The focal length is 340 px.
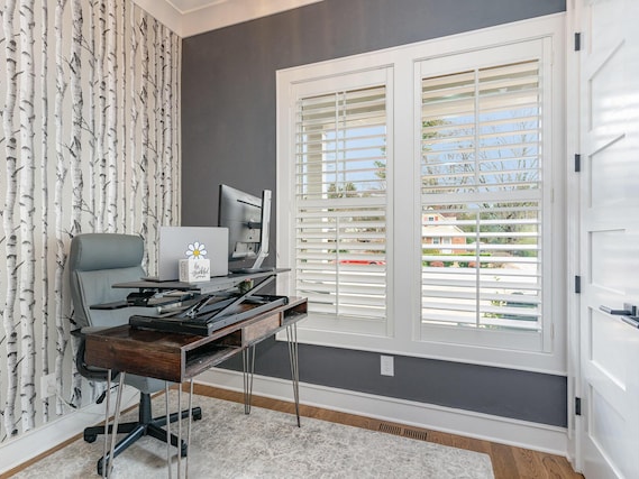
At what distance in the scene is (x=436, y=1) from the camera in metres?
2.26

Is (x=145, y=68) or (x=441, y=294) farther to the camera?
(x=145, y=68)

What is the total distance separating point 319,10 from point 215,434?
307 cm

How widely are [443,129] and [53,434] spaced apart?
10.1 ft

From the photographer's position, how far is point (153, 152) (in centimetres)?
280

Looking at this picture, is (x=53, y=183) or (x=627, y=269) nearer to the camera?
(x=627, y=269)

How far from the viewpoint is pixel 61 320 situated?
2.09m

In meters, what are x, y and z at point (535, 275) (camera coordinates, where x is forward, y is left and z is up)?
(2.02, -1.28, -0.21)

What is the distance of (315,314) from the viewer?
2.58 meters

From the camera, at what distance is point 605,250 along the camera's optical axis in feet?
5.20

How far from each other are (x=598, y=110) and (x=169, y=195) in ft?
9.78

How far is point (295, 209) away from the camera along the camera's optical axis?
2.65m

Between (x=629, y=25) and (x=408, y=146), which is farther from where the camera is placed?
(x=408, y=146)

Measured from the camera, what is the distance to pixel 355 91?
2.48 m

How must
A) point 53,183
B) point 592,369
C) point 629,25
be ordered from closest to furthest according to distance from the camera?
point 629,25 < point 592,369 < point 53,183

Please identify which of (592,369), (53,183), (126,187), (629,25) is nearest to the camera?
(629,25)

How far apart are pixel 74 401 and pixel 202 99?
8.16 ft

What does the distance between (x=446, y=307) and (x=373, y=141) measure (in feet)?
4.06

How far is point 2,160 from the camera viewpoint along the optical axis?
71.5 inches

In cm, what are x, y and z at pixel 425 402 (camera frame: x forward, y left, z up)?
(228, -71, -109)

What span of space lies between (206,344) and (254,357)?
122cm

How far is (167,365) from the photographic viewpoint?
4.02ft

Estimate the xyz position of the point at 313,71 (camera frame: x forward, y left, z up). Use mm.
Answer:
(2579, 44, 1281)
